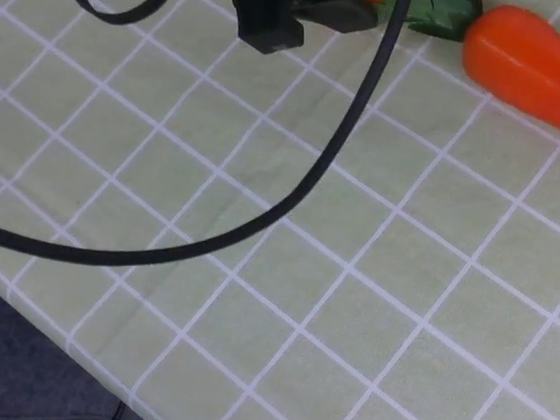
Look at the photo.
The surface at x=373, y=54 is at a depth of 18.4 inches.
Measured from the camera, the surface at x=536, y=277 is 15.6 inches away.
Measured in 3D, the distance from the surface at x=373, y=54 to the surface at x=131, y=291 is 7.4 inches.
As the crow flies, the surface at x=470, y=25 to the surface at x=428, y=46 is 1.4 inches.
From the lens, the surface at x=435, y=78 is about 17.8 inches away.
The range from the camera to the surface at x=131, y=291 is 17.6 inches.
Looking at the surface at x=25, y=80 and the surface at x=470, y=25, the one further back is the surface at x=25, y=80.
